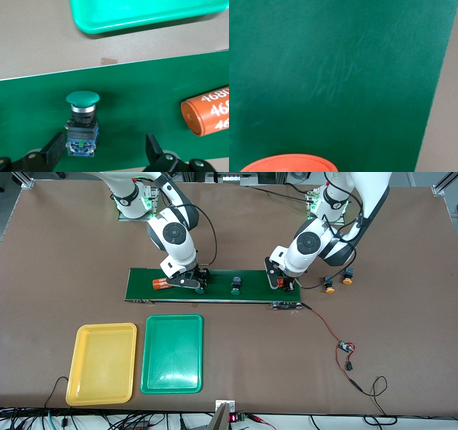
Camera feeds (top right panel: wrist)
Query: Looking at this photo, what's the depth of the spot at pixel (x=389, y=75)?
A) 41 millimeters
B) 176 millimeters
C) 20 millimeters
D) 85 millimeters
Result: B
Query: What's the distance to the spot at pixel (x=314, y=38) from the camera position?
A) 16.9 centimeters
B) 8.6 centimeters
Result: A
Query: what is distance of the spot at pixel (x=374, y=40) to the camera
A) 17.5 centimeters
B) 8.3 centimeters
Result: A
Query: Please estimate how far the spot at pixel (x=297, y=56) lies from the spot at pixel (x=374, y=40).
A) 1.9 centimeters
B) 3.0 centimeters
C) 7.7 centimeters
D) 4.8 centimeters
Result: D
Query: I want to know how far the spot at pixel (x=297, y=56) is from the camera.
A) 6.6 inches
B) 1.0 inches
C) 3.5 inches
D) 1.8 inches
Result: A
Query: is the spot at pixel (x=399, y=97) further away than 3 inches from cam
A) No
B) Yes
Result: B
